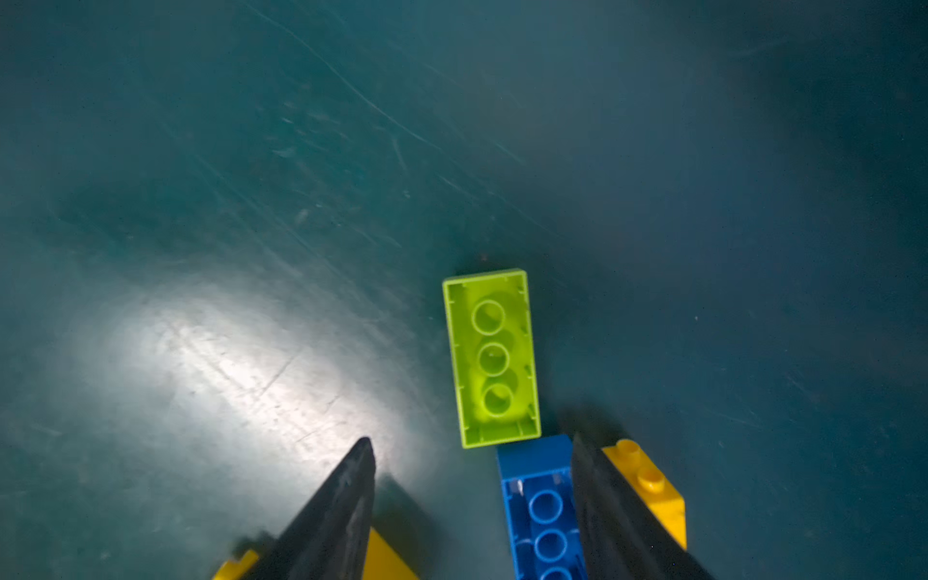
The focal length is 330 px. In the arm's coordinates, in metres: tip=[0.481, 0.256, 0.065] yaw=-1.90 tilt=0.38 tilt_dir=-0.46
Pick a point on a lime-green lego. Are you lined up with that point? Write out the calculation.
Lime-green lego: pixel (492, 358)
Going straight down, the gripper lands at: (458, 401)
Gap right in the image ≈ 0.014 m
Gap up in the image ≈ 0.015 m
Image right, in the arm's axes = (cos(yaw), sin(yaw)) = (cos(-1.90), sin(-1.90)) = (-0.323, -0.946)
Image up, in the arm's axes = (-sin(yaw), cos(yaw)) = (0.946, -0.323)
Move = gap right × image right + gap up × image up = 0.014 × (-0.323, -0.946) + 0.015 × (0.946, -0.323) = (0.010, -0.018) m
Target = tip + move = (0.481, 0.256) + (0.010, -0.018) = (0.491, 0.238) m
Distance to move = √(0.010² + (-0.018)²) = 0.021 m
Lined up (within 0.02 m)? 0.021 ≥ 0.02, so no
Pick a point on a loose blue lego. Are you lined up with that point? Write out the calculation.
Loose blue lego: pixel (539, 512)
Going straight down, the gripper lands at: (458, 401)
Gap right in the image ≈ 0.032 m
Gap up in the image ≈ -0.040 m
Image right, in the arm's axes = (cos(yaw), sin(yaw)) = (cos(-1.90), sin(-1.90)) = (-0.323, -0.946)
Image up, in the arm's axes = (-sin(yaw), cos(yaw)) = (0.946, -0.323)
Move = gap right × image right + gap up × image up = 0.032 × (-0.323, -0.946) + (-0.040) × (0.946, -0.323) = (-0.048, -0.017) m
Target = tip + move = (0.481, 0.256) + (-0.048, -0.017) = (0.433, 0.239) m
Distance to move = √((-0.048)² + (-0.017)²) = 0.051 m
Lined up (within 0.02 m)? 0.051 ≥ 0.02, so no
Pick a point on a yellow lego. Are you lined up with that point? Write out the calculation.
Yellow lego: pixel (653, 482)
Going straight down, the gripper lands at: (458, 401)
Gap right in the image ≈ 0.072 m
Gap up in the image ≈ -0.024 m
Image right, in the arm's axes = (cos(yaw), sin(yaw)) = (cos(-1.90), sin(-1.90)) = (-0.323, -0.946)
Image up, in the arm's axes = (-sin(yaw), cos(yaw)) = (0.946, -0.323)
Move = gap right × image right + gap up × image up = 0.072 × (-0.323, -0.946) + (-0.024) × (0.946, -0.323) = (-0.046, -0.060) m
Target = tip + move = (0.481, 0.256) + (-0.046, -0.060) = (0.435, 0.196) m
Distance to move = √((-0.046)² + (-0.060)²) = 0.076 m
Lined up (within 0.02 m)? 0.076 ≥ 0.02, so no
